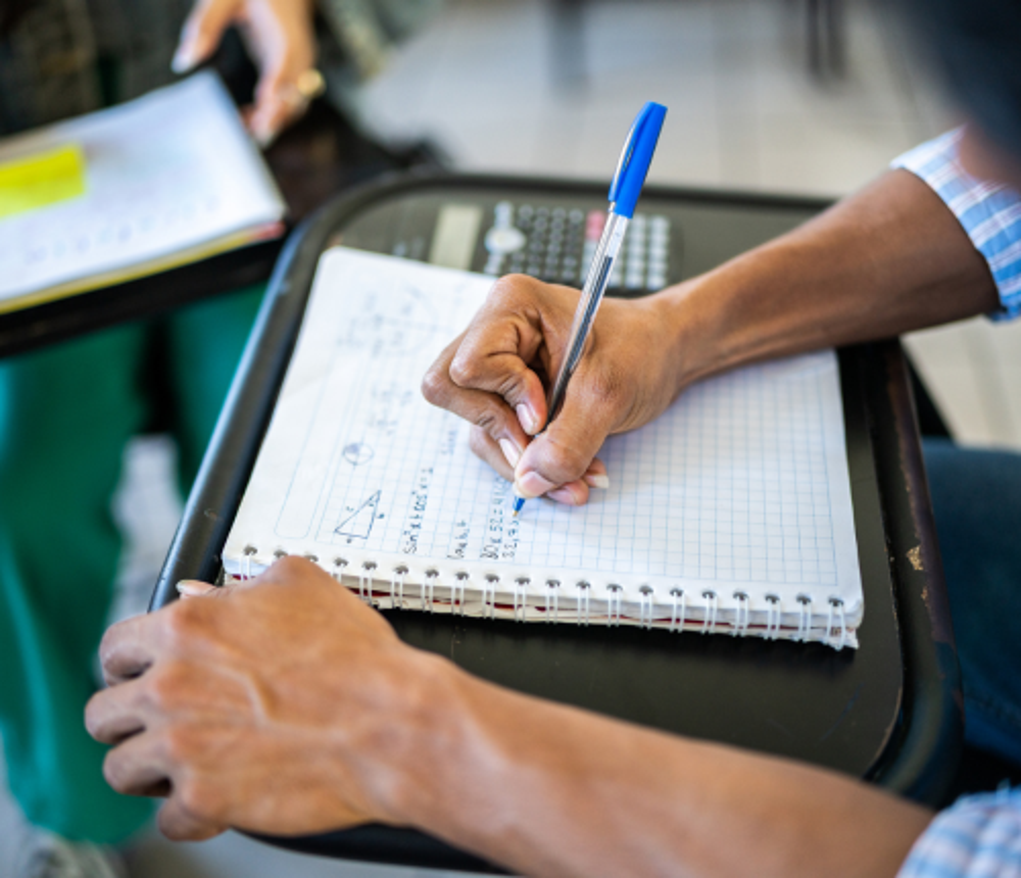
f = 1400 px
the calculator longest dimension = 14.7 centimetres.
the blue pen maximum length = 14.8 centimetres.
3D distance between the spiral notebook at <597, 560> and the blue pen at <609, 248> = 10.8 centimetres.
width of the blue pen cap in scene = 1.0 centimetres.
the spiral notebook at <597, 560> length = 21.1 centimetres.
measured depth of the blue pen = 48.8 centimetres.
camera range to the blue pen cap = 47.7 centimetres.
